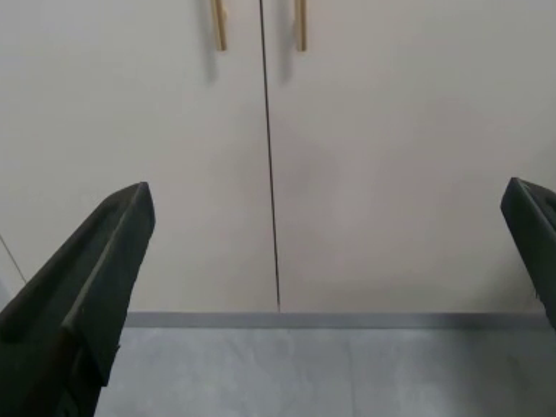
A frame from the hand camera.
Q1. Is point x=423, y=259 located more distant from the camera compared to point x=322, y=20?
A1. yes

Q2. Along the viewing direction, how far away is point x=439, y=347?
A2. The camera depth at point x=439, y=347 is 82.9 cm.

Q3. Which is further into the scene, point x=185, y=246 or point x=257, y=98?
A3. Of point x=185, y=246 and point x=257, y=98, the more distant from the viewpoint is point x=185, y=246.

